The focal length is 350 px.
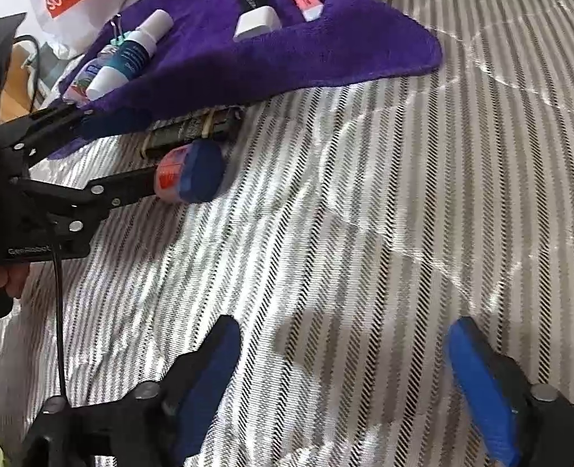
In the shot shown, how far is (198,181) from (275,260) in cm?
6.1

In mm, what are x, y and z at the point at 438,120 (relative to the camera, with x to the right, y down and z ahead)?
(70, -54, 146)

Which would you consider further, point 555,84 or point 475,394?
point 555,84

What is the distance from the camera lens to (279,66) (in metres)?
0.178

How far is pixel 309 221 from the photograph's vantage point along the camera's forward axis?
0.152m

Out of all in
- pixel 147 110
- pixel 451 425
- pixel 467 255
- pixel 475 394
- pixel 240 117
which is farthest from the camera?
pixel 147 110

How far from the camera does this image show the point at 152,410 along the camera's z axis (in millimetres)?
70

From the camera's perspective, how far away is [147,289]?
178 millimetres

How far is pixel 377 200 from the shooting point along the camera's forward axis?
143mm

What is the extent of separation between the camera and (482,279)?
112 millimetres

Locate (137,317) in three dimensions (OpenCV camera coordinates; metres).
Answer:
(-0.083, 0.045, 0.174)

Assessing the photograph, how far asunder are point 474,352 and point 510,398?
2.1 cm

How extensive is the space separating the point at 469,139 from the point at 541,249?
5.9cm

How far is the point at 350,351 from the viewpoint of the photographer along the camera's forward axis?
0.404 ft

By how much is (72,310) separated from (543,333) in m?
0.262

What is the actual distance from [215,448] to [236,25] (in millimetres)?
294

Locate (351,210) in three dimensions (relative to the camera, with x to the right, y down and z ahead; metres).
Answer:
(0.027, -0.010, 0.146)

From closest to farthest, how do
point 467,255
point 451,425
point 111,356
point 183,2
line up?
point 451,425 < point 467,255 < point 111,356 < point 183,2

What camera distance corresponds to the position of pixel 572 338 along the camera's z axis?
8.9 cm

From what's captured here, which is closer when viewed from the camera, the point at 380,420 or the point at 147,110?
the point at 380,420

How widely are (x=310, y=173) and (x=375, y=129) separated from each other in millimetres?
38

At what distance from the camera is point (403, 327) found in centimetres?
11.8

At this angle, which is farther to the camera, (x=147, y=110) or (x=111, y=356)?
(x=147, y=110)
